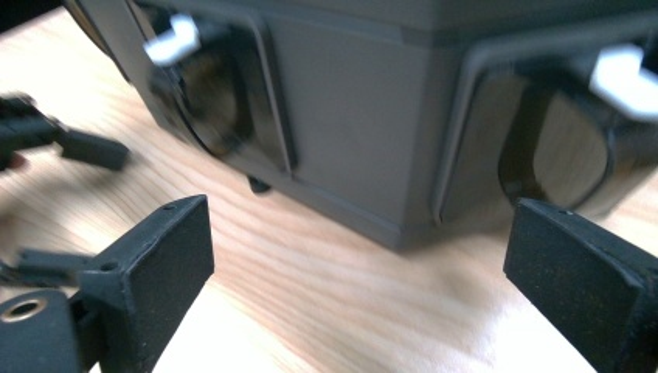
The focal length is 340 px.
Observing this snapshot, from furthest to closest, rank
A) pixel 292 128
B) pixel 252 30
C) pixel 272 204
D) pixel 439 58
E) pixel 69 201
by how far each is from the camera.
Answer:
pixel 69 201 > pixel 272 204 > pixel 292 128 > pixel 252 30 > pixel 439 58

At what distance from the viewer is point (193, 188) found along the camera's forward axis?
7.61 inches

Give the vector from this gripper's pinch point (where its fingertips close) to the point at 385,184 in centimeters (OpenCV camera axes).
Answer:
(1.1, -0.7, 0.3)

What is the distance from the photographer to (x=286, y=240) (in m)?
0.15

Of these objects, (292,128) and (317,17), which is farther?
(292,128)

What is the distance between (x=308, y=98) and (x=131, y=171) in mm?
167

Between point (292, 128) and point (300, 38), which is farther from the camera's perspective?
point (292, 128)

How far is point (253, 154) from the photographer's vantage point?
15.4 centimetres

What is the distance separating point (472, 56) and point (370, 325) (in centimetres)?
9.6

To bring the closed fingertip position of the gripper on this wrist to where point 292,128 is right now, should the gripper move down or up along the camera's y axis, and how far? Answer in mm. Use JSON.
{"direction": "up", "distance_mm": 28}

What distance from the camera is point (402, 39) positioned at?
0.08m

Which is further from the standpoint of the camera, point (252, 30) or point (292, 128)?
point (292, 128)

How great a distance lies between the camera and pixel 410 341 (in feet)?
0.40

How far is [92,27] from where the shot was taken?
0.592 feet

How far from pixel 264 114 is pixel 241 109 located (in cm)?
1.3

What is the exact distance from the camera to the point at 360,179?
0.401 ft

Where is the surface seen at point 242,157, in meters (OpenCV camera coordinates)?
(-0.041, -0.014, 0.162)

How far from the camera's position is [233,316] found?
0.14 metres

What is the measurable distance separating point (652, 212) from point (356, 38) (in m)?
0.15

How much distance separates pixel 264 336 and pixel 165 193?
119 millimetres

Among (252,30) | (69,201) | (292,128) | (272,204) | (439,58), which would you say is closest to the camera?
(439,58)

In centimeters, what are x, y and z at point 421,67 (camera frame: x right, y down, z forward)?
(2.2, -2.8, 8.0)

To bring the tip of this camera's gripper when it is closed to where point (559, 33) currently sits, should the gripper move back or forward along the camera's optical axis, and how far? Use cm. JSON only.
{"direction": "back", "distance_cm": 3.2}

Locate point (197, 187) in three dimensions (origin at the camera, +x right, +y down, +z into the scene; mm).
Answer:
(-74, 1, 191)

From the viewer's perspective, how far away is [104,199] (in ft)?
0.68

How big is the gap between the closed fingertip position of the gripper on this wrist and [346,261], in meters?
0.04

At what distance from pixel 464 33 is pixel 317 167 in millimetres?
73
